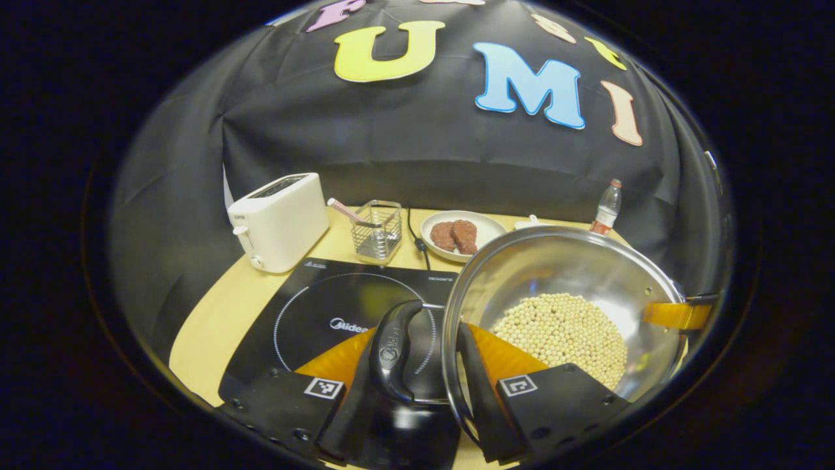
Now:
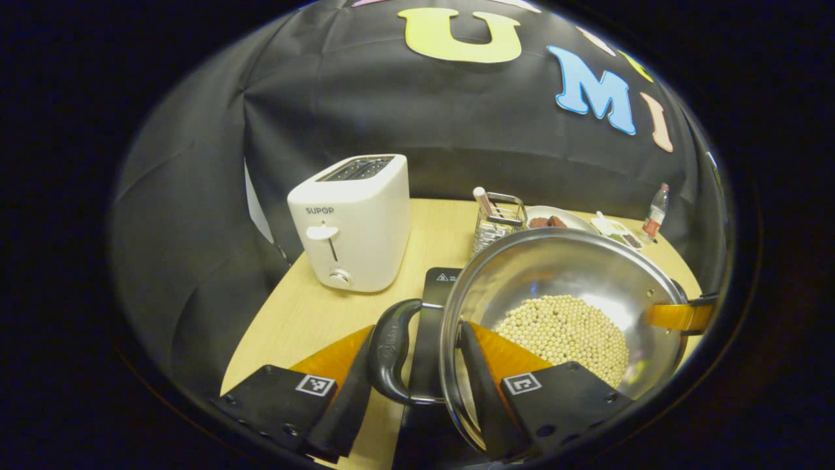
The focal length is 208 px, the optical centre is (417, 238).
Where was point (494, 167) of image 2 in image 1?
[409, 176]
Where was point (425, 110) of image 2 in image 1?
[347, 130]
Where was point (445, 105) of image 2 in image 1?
[362, 124]
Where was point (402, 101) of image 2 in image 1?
[329, 124]
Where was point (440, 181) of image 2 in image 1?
[361, 191]
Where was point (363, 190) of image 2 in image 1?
[258, 205]
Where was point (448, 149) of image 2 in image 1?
[367, 162]
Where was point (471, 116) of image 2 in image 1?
[385, 131]
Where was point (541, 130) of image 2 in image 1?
[455, 136]
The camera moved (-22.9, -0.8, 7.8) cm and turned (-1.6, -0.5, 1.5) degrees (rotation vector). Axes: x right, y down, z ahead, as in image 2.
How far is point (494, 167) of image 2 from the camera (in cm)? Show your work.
In image 1: (409, 176)
Lens distortion: too large to triangulate
Depth by eye: about 49.7 cm
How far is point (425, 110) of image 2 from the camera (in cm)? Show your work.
In image 1: (347, 130)
Lens distortion: too large to triangulate
Depth by eye: about 42.2 cm
